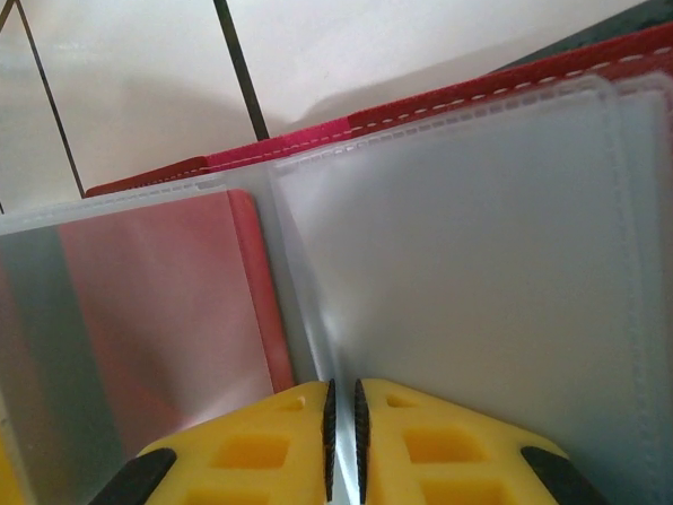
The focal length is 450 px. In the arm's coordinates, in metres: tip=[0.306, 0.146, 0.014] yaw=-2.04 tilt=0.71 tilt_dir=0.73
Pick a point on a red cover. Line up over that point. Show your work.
Red cover: at (451, 104)
Going straight down, the gripper lands at: (347, 402)
Error right in the image: about 0.021 m
Error up in the image: about 0.059 m
Image right, in the arm's axes = (cos(yaw), sin(yaw)) = (cos(-2.04), sin(-2.04)) = (-0.452, -0.892)
Image up, in the arm's axes = (-sin(yaw), cos(yaw)) = (0.892, -0.452)
Move = error right * image right + error up * image up = 0.021 * (-0.452, -0.892) + 0.059 * (0.892, -0.452) = (0.043, -0.045) m
Target = tip + move = (0.306, 0.146) + (0.043, -0.045) = (0.349, 0.101) m
Length of the move = sqrt(0.043^2 + (-0.045)^2) = 0.062 m
Already lined up (within 0.02 m)? 0.062 >= 0.02, so no
